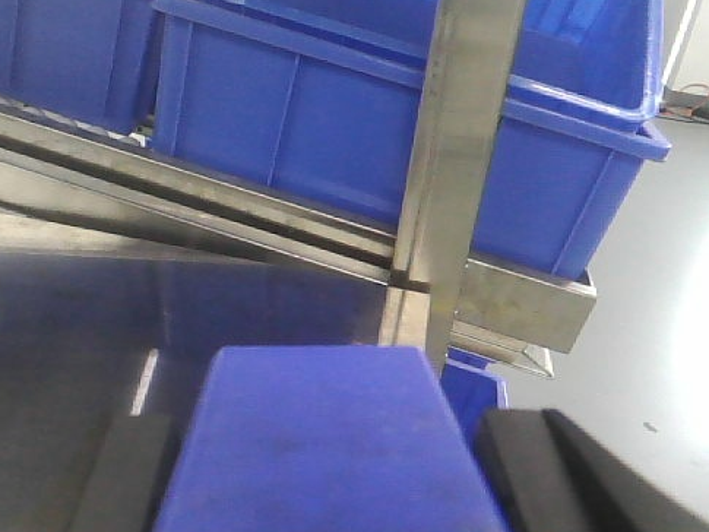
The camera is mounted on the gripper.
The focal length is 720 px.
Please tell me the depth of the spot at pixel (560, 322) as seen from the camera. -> Looking through the camera, the spot at pixel (560, 322) is about 68.1 centimetres away.
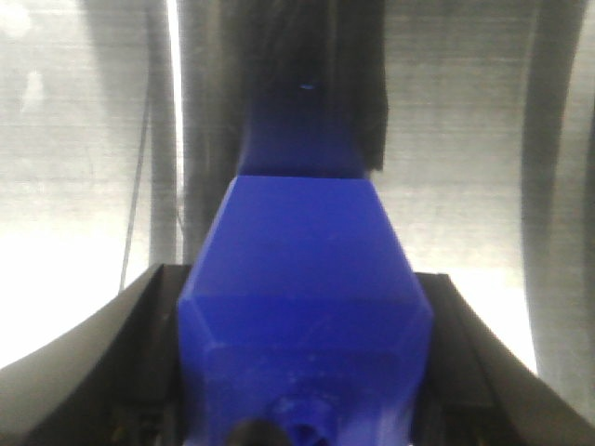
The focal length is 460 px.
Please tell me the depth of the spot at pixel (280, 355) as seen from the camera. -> Looking through the camera, the spot at pixel (280, 355) is about 7.4 centimetres away.
